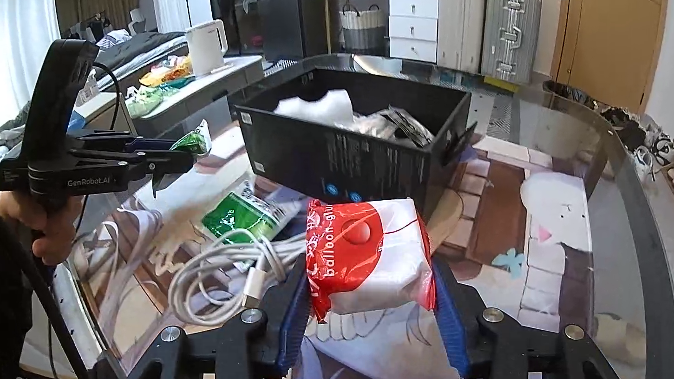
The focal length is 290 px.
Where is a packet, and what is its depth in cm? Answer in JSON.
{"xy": [366, 252], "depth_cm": 11.0}
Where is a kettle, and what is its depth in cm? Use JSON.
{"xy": [206, 42], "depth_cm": 90.0}
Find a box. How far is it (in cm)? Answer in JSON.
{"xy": [330, 164], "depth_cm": 20.2}
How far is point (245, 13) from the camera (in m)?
2.17
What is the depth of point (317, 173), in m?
0.22
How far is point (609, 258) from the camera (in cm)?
17.7
